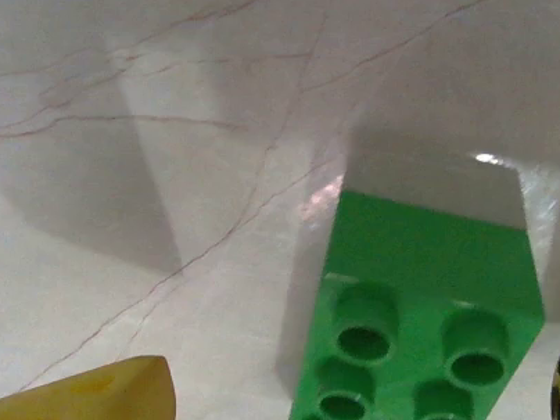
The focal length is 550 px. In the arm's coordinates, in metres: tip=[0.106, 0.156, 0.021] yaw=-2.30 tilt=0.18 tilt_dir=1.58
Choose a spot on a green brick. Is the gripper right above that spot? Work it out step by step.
Green brick: pixel (415, 358)
Spot straight below the gripper: (361, 383)
Gap right in the image ~ 0.009 m
Gap up in the image ~ 0.013 m
Image right, in the arm's axes = (cos(yaw), sin(yaw)) = (cos(-2.30), sin(-2.30)) = (-0.666, -0.746)
Image up, in the arm's axes = (-sin(yaw), cos(yaw)) = (0.746, -0.666)
Move = gap right * image right + gap up * image up = 0.009 * (-0.666, -0.746) + 0.013 * (0.746, -0.666) = (0.004, -0.015) m
Goal = tip + move = (0.106, 0.156) + (0.004, -0.015) = (0.110, 0.141) m
Length of the move = sqrt(0.004**2 + (-0.015)**2) = 0.016 m
Lined up (within 0.02 m)? 0.016 < 0.02, so yes
